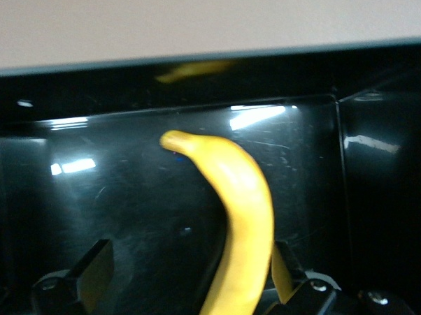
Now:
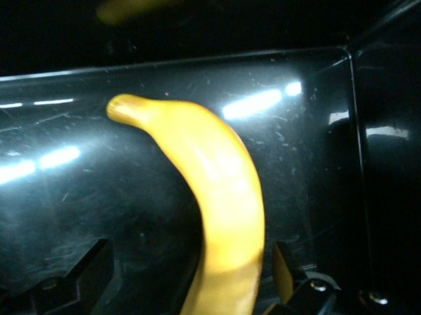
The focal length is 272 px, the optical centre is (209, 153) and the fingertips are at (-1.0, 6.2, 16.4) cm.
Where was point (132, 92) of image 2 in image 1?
[177, 127]
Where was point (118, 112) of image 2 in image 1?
[169, 143]
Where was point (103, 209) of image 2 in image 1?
[155, 212]
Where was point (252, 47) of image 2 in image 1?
[263, 96]
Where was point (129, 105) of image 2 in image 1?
[178, 138]
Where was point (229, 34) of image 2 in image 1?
[249, 91]
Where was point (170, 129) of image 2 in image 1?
[208, 157]
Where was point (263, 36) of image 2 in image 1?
[273, 91]
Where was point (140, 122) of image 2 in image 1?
[186, 151]
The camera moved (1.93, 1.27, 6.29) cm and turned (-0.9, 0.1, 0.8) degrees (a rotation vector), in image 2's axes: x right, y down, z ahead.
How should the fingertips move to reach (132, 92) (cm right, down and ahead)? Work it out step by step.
In image 1: (177, 127)
Lens distortion: small
Corrected for the turn = (177, 127) rotated by (0.9, -0.1, -0.8) degrees = (176, 123)
Parallax in x = 176 - 132 = 44 px
Pixels from centre = 176 - 209 = -33 px
Depth = (focal length * move right - pixels from centre * move ahead) / parallax = (272 * 1.93 - (-33) * 6.29) / 44 = (524.96 - (-207.57)) / 44 = 732.53 / 44 = 16.6 cm
Right of the camera = (x - centre x) * depth / focal length = (132 - 209) * 16.6 / 272 = -4.7 cm
Down from the camera = (y - centre y) * depth / focal length = (92 - 153) * 16.6 / 272 = -3.7 cm
Offset = (right, down, depth) - fingertips = (-4.7, -3.7, 16.6) - (-1.0, 6.2, 16.4) = (-3.7, -9.9, 0.2) cm
Would closing now pinch that exact spot? no
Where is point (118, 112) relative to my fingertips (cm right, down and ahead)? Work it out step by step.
In image 1: (169, 143)
Lens distortion: small
Corrected for the turn = (169, 143) rotated by (0.9, -0.1, -0.8) degrees = (168, 139)
Parallax in x = 168 - 118 = 50 px
Pixels from centre = 168 - 209 = -41 px
Depth = (focal length * move right - pixels from centre * move ahead) / parallax = (272 * 1.93 - (-41) * 6.29) / 50 = (524.96 - (-257.89)) / 50 = 782.85 / 50 = 15.7 cm
Right of the camera = (x - centre x) * depth / focal length = (118 - 209) * 15.7 / 272 = -5.3 cm
Down from the camera = (y - centre y) * depth / focal length = (112 - 153) * 15.7 / 272 = -2.4 cm
Offset = (right, down, depth) - fingertips = (-5.3, -2.4, 15.7) - (-1.0, 6.2, 16.4) = (-4.3, -8.6, -0.7) cm
Would closing now pinch that exact spot? no
